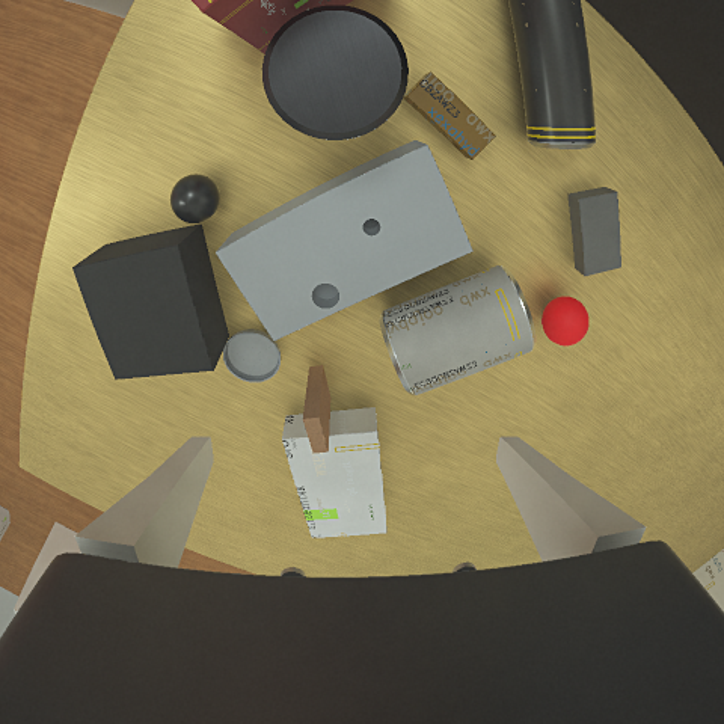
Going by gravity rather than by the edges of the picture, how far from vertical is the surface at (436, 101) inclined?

90 degrees

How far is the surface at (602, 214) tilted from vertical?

90 degrees

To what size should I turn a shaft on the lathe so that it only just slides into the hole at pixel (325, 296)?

20 mm

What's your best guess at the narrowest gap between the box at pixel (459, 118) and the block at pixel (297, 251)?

18 mm

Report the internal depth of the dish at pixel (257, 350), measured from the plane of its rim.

8 mm

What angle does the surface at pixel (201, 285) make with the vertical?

0 degrees

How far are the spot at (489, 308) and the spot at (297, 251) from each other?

142 mm

